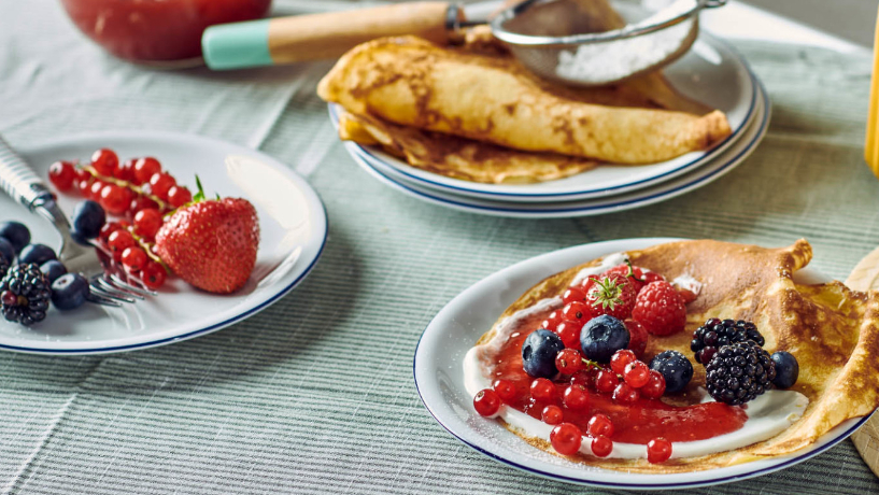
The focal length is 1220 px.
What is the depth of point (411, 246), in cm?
68.6
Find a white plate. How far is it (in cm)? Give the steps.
Pixel: (505, 442)
Edge pixels: (422, 337), (818, 453)
Size in pixels = sqrt((818 - 422)^2 + (453 - 337)^2) = 413 px
Real size ≈ 18.3 cm
Depth = focal length * real size / size in pixels = 1220 * 18.3 / 413 = 54.1 cm
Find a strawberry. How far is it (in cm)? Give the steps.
Pixel: (211, 242)
Edge pixels: (155, 245), (258, 241)
Size in pixels = sqrt((258 - 155)^2 + (245 - 241)^2) = 103 px
Real size ≈ 5.2 cm
Depth = focal length * real size / size in pixels = 1220 * 5.2 / 103 = 61.6 cm
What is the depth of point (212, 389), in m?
0.579
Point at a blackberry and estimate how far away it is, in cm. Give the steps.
Pixel: (722, 337)
Edge pixels: (691, 345), (756, 329)
Size in pixels = sqrt((756 - 691)^2 + (345 - 329)^2) = 67 px
Real size ≈ 3.0 cm
Depth = focal length * real size / size in pixels = 1220 * 3.0 / 67 = 54.6 cm
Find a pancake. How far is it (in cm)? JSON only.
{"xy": [785, 323], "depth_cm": 54.5}
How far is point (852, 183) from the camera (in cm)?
72.3
